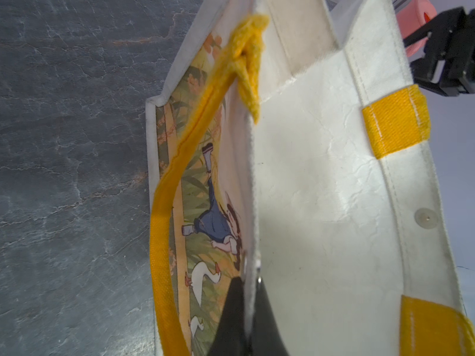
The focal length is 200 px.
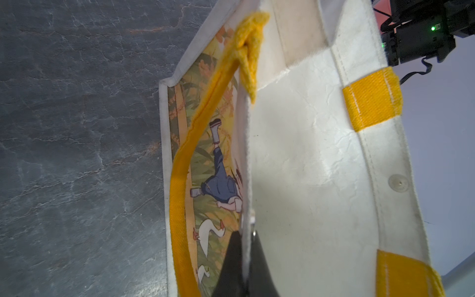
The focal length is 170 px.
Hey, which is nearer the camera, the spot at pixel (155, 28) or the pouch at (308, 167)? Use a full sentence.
Of the spot at pixel (155, 28) and the pouch at (308, 167), nearest the camera position is the pouch at (308, 167).
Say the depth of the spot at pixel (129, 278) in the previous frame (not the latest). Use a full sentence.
The spot at pixel (129, 278) in the previous frame (not the latest) sits 23.3 centimetres from the camera.
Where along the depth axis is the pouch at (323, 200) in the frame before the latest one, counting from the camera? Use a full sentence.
The pouch at (323, 200) in the frame before the latest one sits 21.4 centimetres from the camera.
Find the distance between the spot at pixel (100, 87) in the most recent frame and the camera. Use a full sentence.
The depth of the spot at pixel (100, 87) in the most recent frame is 22.6 centimetres.
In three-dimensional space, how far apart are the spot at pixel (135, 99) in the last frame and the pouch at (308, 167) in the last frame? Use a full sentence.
The distance of the spot at pixel (135, 99) in the last frame from the pouch at (308, 167) in the last frame is about 25.2 centimetres.
